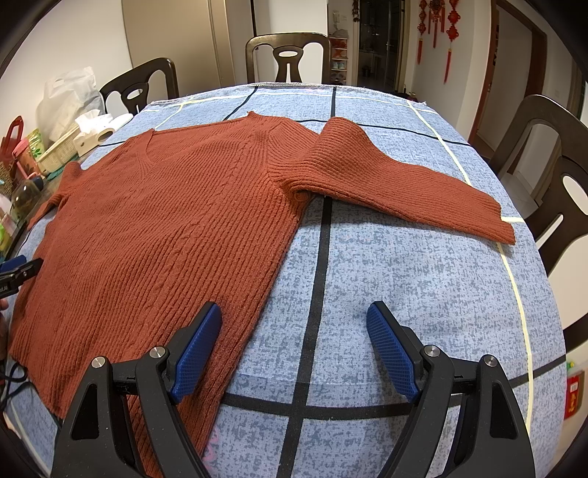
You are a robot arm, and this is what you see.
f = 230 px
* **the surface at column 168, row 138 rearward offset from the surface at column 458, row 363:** 8.6 inches
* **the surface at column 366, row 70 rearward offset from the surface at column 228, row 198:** 108.8 inches
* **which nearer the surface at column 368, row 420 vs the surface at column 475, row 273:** The surface at column 368, row 420
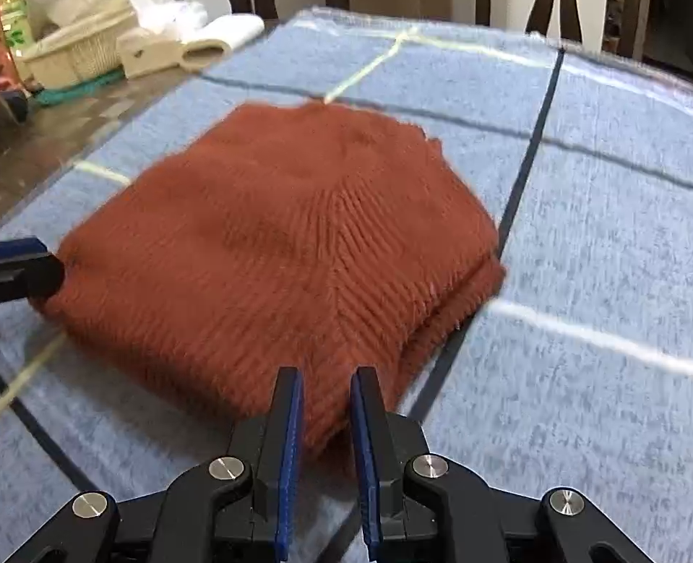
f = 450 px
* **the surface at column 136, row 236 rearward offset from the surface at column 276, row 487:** 4.2 inches
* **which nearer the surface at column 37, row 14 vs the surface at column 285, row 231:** The surface at column 285, row 231
